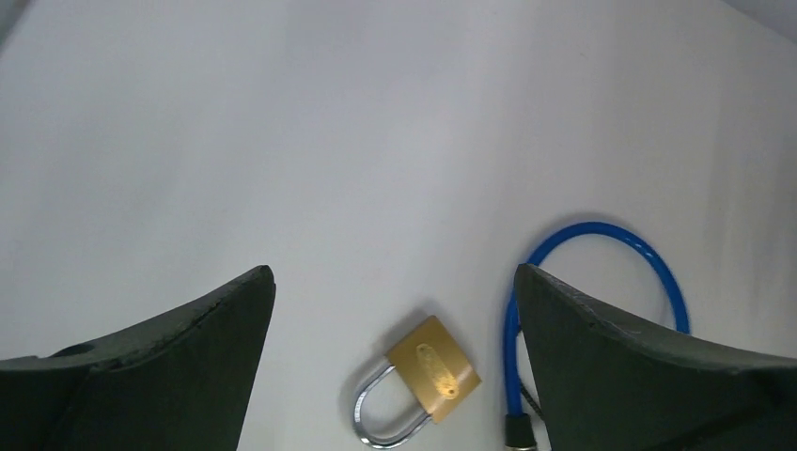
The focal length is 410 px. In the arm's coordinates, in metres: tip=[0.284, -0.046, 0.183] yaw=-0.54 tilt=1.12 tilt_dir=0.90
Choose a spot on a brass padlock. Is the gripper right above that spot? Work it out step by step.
Brass padlock: pixel (427, 359)
Spot straight below the gripper: (335, 295)
Offset right in the image ≈ 0.069 m
Offset up in the image ≈ -0.049 m
Image right, in the arm's axes = (cos(yaw), sin(yaw)) = (cos(-0.54), sin(-0.54)) = (0.858, -0.514)
Image up, in the arm's axes = (-sin(yaw), cos(yaw)) = (0.514, 0.858)
Move = offset right * image right + offset up * image up = 0.069 * (0.858, -0.514) + (-0.049) * (0.514, 0.858) = (0.034, -0.078) m
Target = tip + move = (0.284, -0.046) + (0.034, -0.078) = (0.318, -0.124) m
Distance to move = sqrt(0.034^2 + (-0.078)^2) = 0.085 m
Lined up (within 0.02 m)? 0.085 >= 0.02, so no
